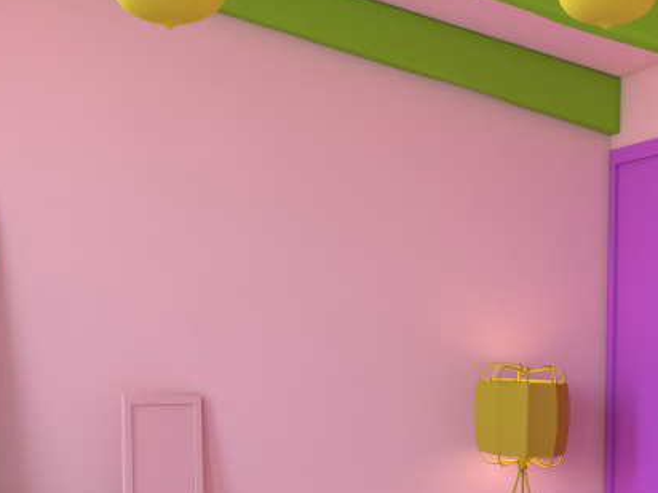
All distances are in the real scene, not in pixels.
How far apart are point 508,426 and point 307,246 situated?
1327 mm

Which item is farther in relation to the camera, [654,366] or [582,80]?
[582,80]

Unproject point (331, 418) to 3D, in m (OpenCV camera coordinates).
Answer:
(0.01, 0.86, 7.12)

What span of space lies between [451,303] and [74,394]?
195cm

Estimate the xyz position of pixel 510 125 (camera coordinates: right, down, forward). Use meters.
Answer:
(0.92, -0.62, 7.31)

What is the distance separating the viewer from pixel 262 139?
7109 millimetres

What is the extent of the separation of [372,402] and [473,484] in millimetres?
657

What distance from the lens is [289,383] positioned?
23.3ft

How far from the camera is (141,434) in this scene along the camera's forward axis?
22.4 feet

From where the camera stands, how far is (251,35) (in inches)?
280

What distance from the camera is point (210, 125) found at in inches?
278

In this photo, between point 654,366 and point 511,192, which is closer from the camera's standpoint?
point 654,366

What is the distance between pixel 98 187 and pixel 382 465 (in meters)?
1.99

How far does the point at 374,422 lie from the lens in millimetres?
7158

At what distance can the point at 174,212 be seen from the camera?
703 cm

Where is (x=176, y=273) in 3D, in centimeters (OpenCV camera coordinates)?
(-76, 14, 702)

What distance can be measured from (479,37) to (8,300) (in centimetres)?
269

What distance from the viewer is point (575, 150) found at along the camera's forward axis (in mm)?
7360

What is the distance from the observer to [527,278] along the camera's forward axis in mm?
7300

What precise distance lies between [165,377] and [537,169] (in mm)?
2170

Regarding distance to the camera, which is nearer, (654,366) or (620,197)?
(654,366)
